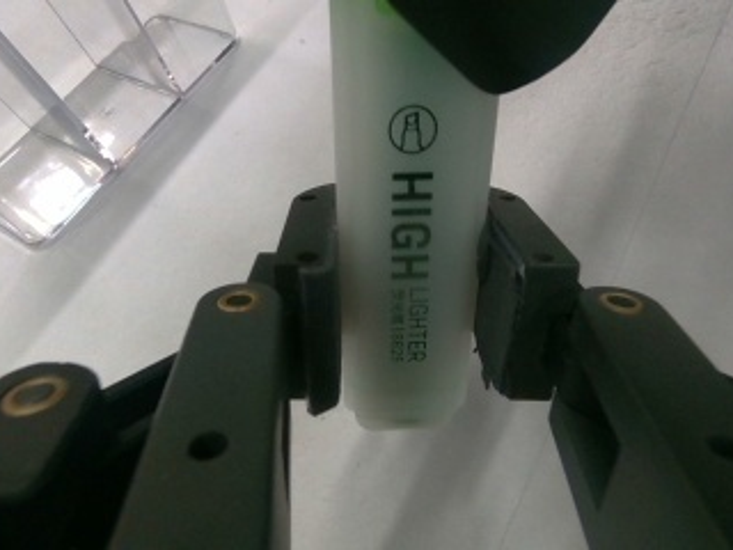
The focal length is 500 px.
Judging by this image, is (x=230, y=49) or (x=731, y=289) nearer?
(x=731, y=289)

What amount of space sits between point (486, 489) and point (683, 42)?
0.174 meters

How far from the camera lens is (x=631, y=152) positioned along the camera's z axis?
163 mm

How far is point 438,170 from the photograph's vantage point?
0.075 metres

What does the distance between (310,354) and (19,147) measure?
14.6 cm

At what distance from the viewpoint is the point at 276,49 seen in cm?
21.8

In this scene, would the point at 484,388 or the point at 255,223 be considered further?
the point at 255,223

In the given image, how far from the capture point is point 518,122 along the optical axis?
6.91 inches

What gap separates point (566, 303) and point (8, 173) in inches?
6.93

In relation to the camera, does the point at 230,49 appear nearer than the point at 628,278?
No

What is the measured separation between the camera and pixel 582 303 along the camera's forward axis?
3.01 inches

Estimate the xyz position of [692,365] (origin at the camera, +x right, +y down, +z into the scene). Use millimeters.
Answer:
(42, 12, 63)

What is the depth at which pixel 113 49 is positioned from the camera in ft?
0.622

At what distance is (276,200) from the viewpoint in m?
0.177

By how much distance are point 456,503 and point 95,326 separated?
127 mm

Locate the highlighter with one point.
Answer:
[411,230]

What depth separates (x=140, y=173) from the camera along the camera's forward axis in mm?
196

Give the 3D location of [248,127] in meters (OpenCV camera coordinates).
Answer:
(-0.047, -0.059, 0.197)
